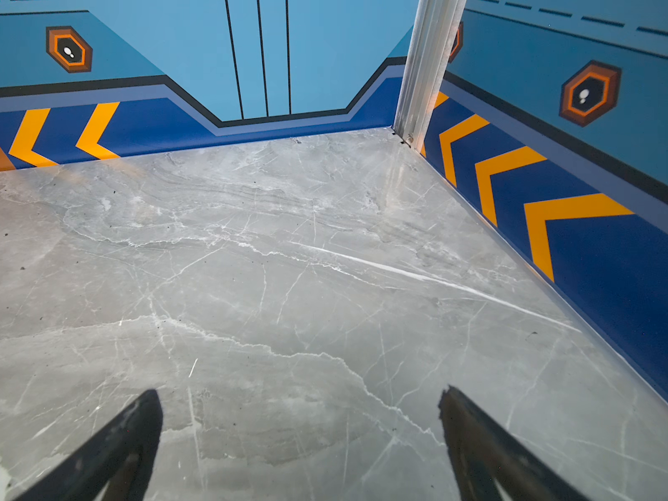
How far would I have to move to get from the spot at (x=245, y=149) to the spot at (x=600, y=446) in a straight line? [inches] About 16 in apart.
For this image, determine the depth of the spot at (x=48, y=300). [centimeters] Somewhere near 20 cm.
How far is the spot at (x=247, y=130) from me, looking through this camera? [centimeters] About 42 cm.
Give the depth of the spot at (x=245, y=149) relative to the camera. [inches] Looks like 15 in.
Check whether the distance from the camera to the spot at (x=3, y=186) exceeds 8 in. yep
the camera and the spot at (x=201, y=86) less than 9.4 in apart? nope
